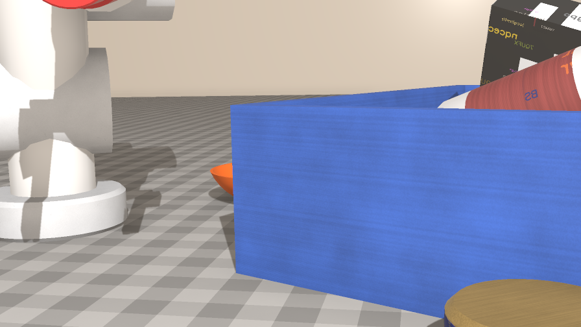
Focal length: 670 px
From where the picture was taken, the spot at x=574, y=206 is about thirteen inches away.
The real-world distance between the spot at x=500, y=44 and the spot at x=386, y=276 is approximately ten inches.
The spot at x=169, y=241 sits twenty-two inches from the camera.
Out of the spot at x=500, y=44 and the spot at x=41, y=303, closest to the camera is the spot at x=41, y=303.
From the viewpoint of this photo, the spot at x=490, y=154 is fourteen inches away.
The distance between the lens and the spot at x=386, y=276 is sixteen inches.
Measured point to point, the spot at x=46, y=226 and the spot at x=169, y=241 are four inches apart.
